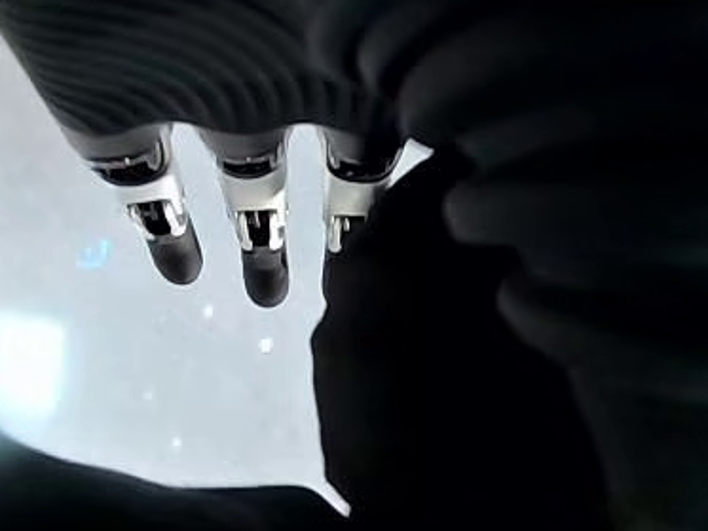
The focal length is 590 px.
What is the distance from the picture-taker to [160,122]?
0.317ft

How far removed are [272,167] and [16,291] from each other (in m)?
0.56

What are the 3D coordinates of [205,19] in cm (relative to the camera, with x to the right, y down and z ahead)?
(-1.8, -2.8, 7.5)

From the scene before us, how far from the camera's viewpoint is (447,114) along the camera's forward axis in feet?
0.23

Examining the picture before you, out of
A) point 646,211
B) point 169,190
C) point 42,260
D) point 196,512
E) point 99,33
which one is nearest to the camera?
point 646,211

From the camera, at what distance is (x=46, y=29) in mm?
78

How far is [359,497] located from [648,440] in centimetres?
6.2

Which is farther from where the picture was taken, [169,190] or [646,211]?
[169,190]

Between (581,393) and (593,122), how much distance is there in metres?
0.03

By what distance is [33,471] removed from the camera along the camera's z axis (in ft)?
0.35

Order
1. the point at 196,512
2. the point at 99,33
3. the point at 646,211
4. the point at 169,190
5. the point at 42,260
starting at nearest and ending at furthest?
the point at 646,211 → the point at 99,33 → the point at 196,512 → the point at 169,190 → the point at 42,260

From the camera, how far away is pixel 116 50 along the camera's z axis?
8.2cm

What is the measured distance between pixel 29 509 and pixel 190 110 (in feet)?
0.25

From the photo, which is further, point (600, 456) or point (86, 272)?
point (86, 272)

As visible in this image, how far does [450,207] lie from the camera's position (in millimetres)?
77

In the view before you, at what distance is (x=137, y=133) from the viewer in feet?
0.35

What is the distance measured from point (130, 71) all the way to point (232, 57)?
15mm

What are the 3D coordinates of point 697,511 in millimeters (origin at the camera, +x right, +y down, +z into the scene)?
(37, 27, 63)

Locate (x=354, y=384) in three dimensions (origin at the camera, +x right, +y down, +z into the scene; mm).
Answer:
(0, 23, 112)

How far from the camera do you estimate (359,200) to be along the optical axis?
5.43 inches

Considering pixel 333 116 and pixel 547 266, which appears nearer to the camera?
pixel 547 266

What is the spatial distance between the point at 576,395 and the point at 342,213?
84 millimetres

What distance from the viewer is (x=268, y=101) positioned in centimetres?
8.9
